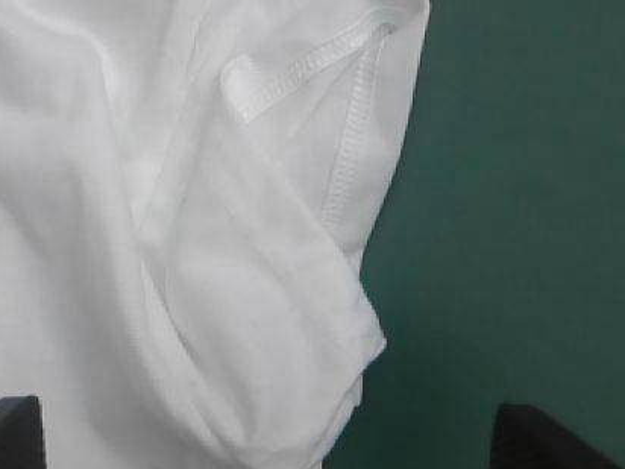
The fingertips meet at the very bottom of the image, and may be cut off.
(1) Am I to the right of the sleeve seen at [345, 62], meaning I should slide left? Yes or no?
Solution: No
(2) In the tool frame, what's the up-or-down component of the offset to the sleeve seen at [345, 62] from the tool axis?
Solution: Up: 4.4 cm
